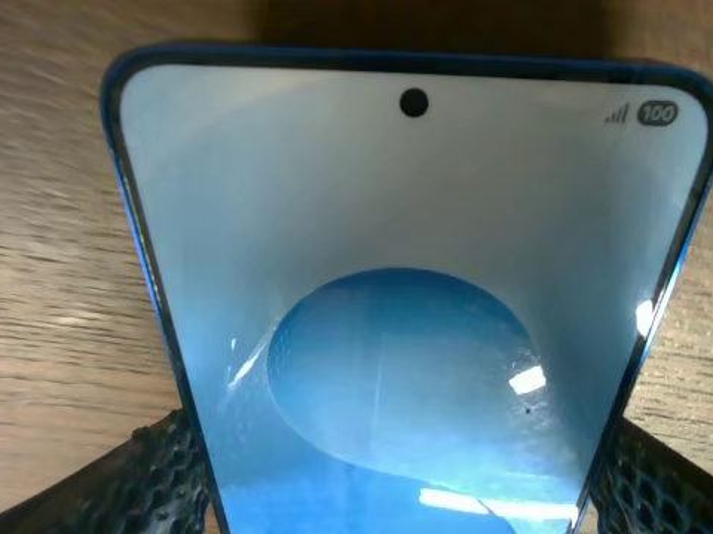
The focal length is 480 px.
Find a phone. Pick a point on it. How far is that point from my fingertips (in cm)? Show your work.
Where the fingertips would meet: at (407, 438), depth ≈ 9.5 cm
Phone: at (413, 214), depth ≈ 6.7 cm
Ahead = object depth - fingertip depth = 6.7 - 9.5 = -2.8 cm
Right of the fingertips ≈ 0.1 cm
Down from the fingertips ≈ -4.1 cm
Total distance = sqrt(ahead^2 + right^2 + down^2) = sqrt((-2.8)^2 + 0.1^2 + (-4.1)^2) = 5.0 cm
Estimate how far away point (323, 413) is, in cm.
8.4
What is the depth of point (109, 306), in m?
0.099
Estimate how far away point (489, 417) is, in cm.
8.4
